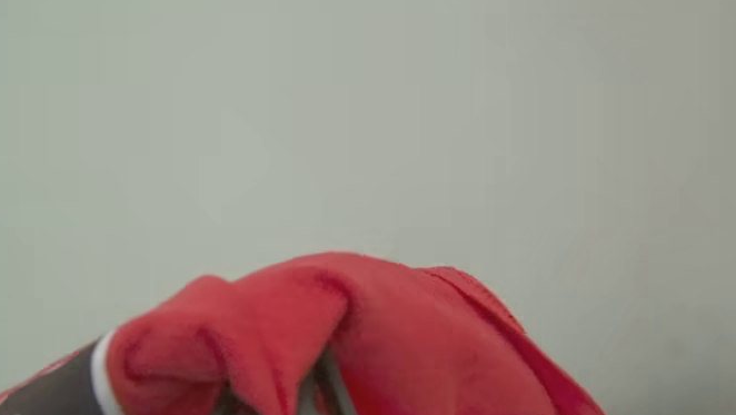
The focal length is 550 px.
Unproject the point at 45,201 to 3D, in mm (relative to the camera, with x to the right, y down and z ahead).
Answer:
(-249, -8, 398)

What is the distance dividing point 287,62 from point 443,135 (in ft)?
0.54

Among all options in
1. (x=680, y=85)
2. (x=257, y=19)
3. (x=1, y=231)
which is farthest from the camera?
(x=680, y=85)

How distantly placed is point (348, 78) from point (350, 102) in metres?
0.02

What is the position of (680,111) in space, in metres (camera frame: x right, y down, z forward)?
(0.347, -0.103, 0.680)

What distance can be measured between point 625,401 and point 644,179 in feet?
0.91

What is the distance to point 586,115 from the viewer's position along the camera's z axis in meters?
0.62

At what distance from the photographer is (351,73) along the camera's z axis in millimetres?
503

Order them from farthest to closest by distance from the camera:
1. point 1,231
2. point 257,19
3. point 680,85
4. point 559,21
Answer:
point 680,85 → point 559,21 → point 257,19 → point 1,231

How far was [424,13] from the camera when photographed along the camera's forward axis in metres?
0.53

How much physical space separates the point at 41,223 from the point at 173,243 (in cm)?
10.3

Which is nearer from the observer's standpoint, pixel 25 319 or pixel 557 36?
pixel 25 319

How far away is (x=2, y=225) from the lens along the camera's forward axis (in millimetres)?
385

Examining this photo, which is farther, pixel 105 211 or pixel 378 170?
pixel 378 170

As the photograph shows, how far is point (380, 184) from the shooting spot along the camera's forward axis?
52.4 centimetres

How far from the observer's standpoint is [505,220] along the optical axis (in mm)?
590

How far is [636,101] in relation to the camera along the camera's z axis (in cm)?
65.0

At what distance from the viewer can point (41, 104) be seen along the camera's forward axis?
0.40 metres

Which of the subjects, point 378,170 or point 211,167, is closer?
point 211,167

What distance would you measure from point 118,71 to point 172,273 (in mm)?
162

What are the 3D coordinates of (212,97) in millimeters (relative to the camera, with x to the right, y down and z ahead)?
(-127, -89, 452)

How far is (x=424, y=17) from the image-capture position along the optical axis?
52.9 centimetres

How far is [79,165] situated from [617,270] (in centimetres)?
58.7
